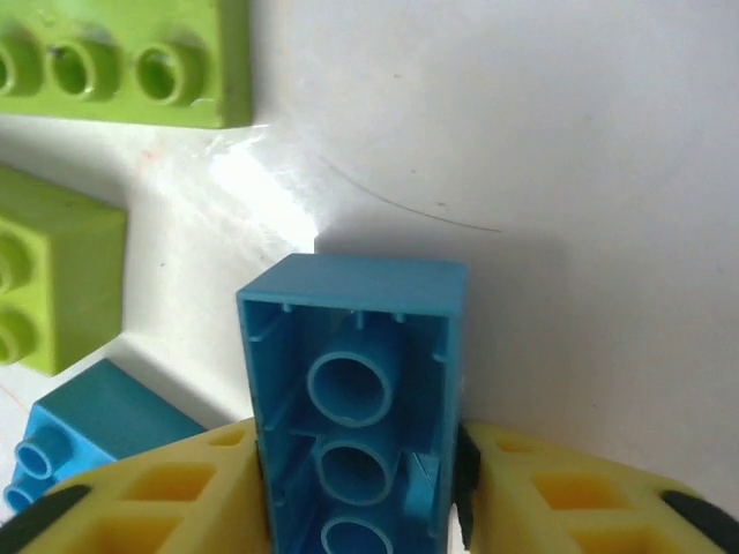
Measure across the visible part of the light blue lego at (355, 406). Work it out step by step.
Real span ~ 3.2 cm
Edge pixels: (253, 402), (458, 412)
Apparent span = sqrt((458 - 253)**2 + (412 - 402)**2) = 205 px
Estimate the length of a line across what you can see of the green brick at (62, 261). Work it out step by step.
Real span ~ 3.7 cm
Edge pixels: (62, 188), (62, 369)
Apparent span = 369 - 188 = 181 px
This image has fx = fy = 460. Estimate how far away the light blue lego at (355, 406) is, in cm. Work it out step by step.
Depth = focal length * real span / apparent span = 460 * 3.2 / 205 = 7.2 cm
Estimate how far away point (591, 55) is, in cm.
6.4
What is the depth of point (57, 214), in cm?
8.6
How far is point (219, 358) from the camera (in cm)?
10.1
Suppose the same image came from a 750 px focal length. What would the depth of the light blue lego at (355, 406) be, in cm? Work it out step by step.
Depth = focal length * real span / apparent span = 750 * 3.2 / 205 = 11.7 cm
